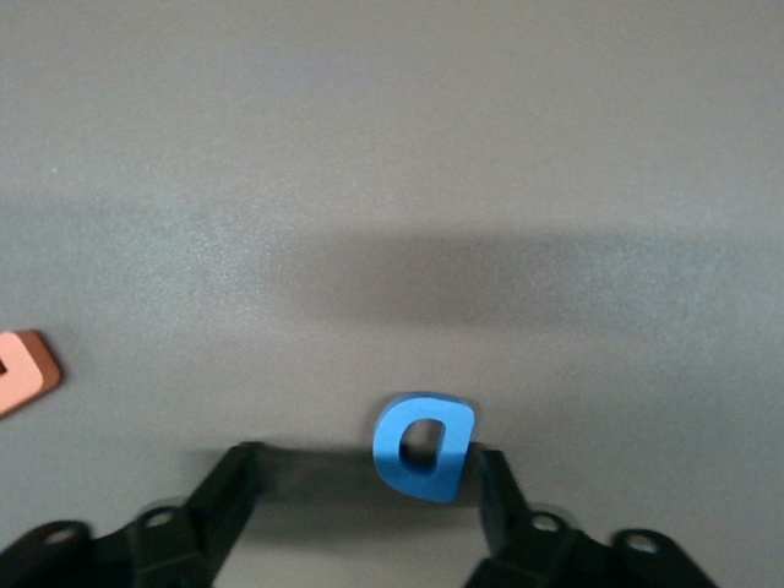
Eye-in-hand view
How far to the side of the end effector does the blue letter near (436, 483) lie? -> Right: 0.023 meters
